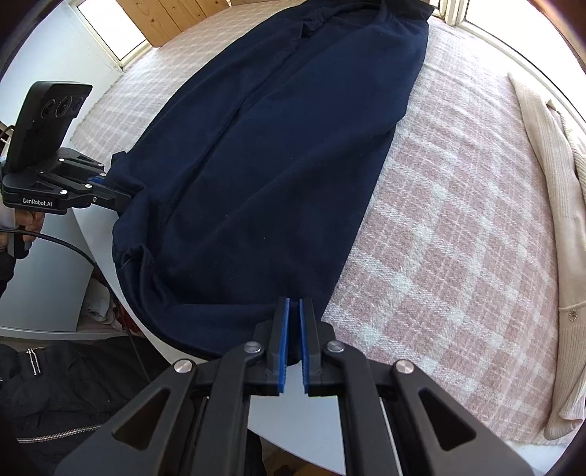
Operator: closer to camera: the spot at (202,329) or the spot at (345,80)?
Robot: The nearer one is the spot at (202,329).
Operator: Based on this photo, what's the distance between the spot at (345,80) and the spot at (250,212)? Use m.
Robot: About 0.169 m.
Operator: distance from camera to the spot at (218,245)? Use m.
Robot: Somewhere near 0.161 m.
Operator: Depth reading at the spot at (354,202)? Use m.
Robot: The spot at (354,202) sits about 0.156 m away.
Operator: Depth to the spot at (250,212), please. Use m.
Robot: The depth is 0.161 m.
Operator: What's the camera depth reading for the spot at (255,164)? Use m.
Robot: 0.173 m from the camera.
Operator: So how far away from us is the spot at (417,241) in this picture? Use m.
Robot: Around 0.152 m.
